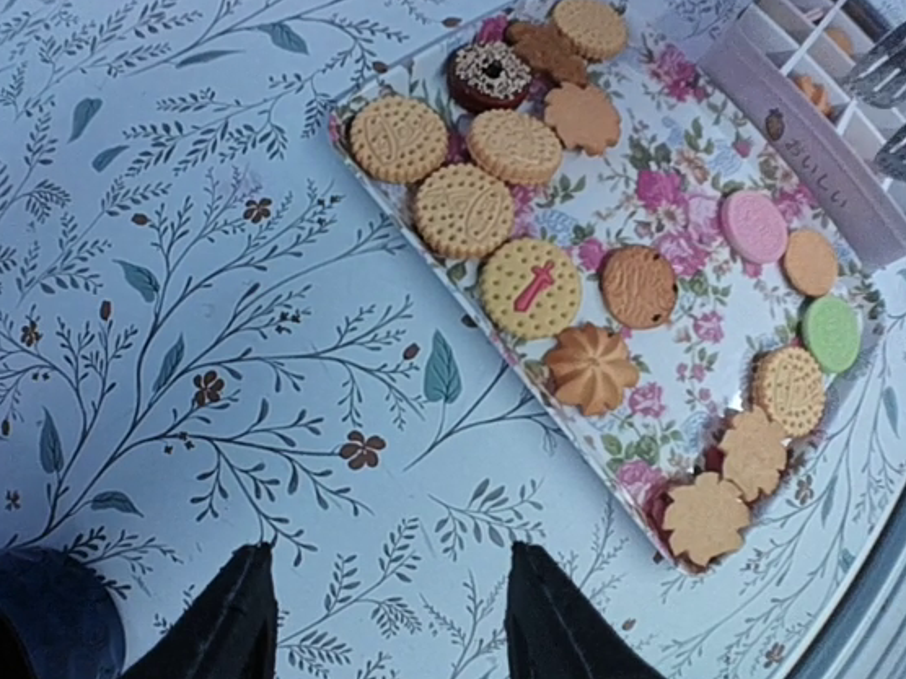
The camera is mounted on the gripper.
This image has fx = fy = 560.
If this photo were printed and then turned round through a full circle, which side would the floral tray at <690, 150> be on, right or left? -> right
In a mirrored copy of this image, which would be further right, the dark blue mug or the brown chip cookie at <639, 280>? -> the dark blue mug
For a grab at the centre of this view, which way should the robot correct to get the brown chip cookie, right or left? -> right
With sorted(objs, key=lambda o: o.x), would the dark blue mug appear after or before a detection at the image's centre column? -> before
